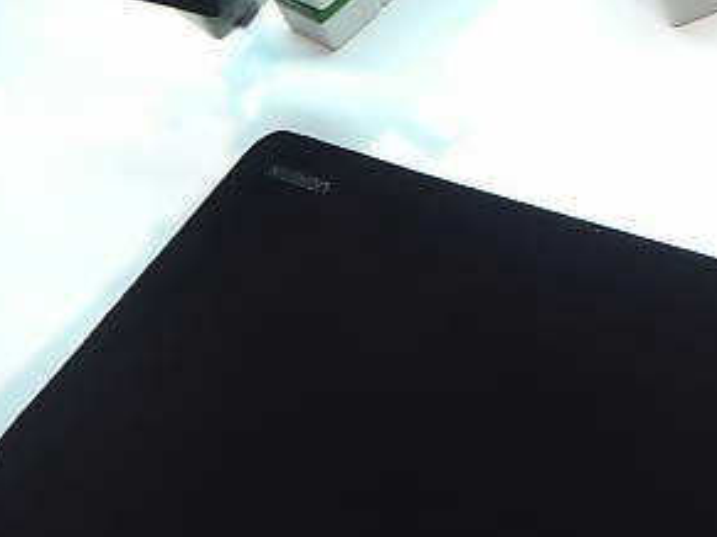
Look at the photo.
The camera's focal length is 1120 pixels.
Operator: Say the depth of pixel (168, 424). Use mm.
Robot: 421
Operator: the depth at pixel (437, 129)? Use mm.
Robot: 472
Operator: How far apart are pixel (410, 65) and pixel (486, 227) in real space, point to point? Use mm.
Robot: 118
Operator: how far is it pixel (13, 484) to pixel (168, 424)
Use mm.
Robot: 68
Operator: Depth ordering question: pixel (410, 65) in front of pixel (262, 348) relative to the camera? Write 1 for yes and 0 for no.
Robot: 0
